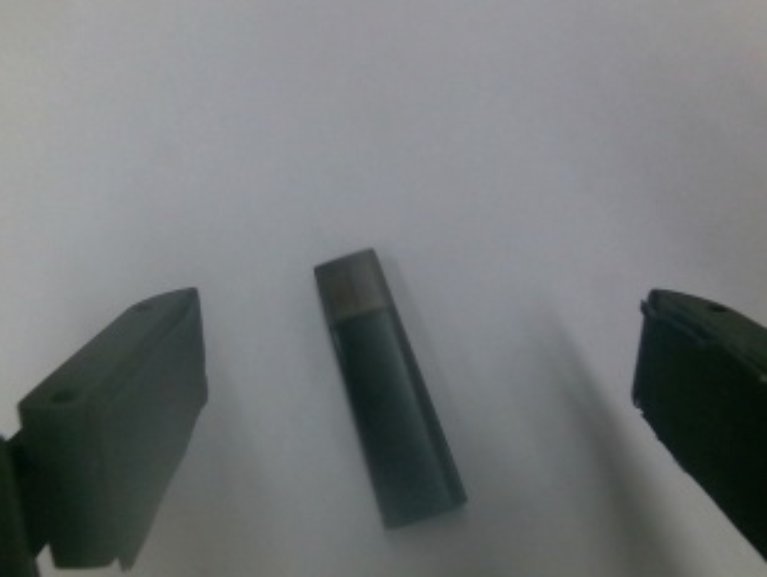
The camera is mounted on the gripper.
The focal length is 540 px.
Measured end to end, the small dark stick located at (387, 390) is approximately six centimetres.
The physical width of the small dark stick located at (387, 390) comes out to two centimetres.
